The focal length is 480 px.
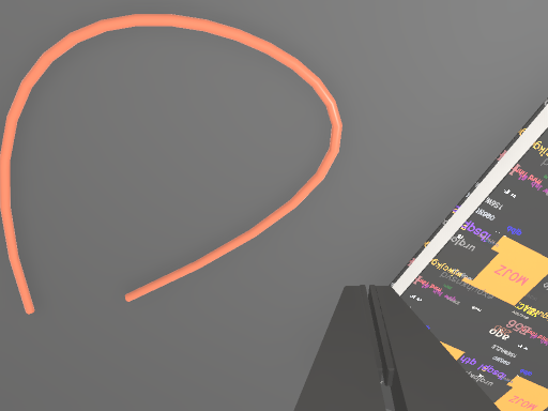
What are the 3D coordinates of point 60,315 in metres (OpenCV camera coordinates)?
(-0.130, 0.067, 0.290)

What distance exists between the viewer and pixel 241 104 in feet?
0.713

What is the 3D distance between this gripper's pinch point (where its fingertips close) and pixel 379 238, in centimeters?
15.7

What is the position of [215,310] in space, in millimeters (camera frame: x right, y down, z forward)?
(-34, 62, 282)

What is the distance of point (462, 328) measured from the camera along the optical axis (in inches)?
10.15

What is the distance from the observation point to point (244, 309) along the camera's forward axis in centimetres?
28.0

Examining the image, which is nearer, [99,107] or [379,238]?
[99,107]

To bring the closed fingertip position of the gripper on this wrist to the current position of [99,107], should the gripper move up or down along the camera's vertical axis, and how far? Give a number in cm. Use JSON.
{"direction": "up", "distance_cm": 6.3}

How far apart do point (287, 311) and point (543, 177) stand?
151mm

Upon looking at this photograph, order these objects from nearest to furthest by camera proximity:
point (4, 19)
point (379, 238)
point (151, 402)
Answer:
point (4, 19), point (379, 238), point (151, 402)

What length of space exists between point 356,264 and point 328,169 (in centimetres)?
6.2

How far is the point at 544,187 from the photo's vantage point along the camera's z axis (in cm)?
21.3

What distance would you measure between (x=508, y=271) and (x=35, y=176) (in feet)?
0.795

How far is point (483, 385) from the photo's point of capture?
28.0 cm

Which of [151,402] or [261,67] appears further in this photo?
[151,402]

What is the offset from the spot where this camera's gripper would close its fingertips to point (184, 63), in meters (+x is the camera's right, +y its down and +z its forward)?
(-0.058, -0.080, 0.111)

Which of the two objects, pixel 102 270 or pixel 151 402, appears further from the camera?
pixel 151 402

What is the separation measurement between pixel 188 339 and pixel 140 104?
0.493 ft

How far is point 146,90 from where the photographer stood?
216 millimetres

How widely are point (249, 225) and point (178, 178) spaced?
4.4cm

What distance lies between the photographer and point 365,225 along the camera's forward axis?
0.247 metres

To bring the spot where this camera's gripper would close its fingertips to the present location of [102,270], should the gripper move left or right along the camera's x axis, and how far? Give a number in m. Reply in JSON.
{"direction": "left", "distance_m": 0.116}

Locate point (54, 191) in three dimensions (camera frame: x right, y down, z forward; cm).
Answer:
(-11.3, -0.7, 24.5)

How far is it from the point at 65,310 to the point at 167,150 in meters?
0.130

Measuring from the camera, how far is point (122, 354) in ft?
0.999

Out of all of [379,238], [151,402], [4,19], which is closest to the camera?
[4,19]

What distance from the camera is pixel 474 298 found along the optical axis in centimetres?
24.7
